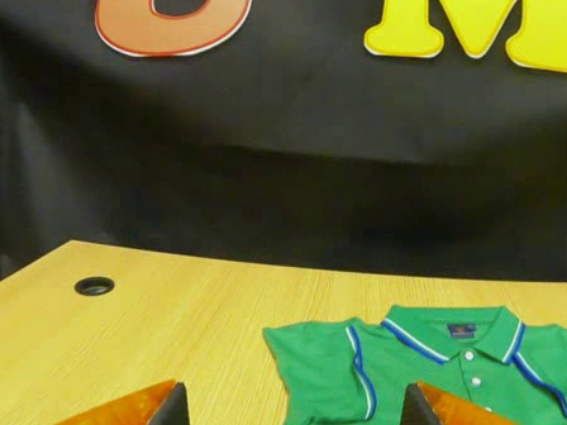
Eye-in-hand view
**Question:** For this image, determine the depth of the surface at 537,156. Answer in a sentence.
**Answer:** From the viewpoint of this photo, the surface at 537,156 is 17.4in away.

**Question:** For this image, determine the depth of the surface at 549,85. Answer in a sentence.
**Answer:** From the viewpoint of this photo, the surface at 549,85 is 16.6in away.

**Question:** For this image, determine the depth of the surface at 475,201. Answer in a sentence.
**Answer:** From the viewpoint of this photo, the surface at 475,201 is 18.9in away.

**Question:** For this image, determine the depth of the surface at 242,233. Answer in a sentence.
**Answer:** From the viewpoint of this photo, the surface at 242,233 is 22.1in away.

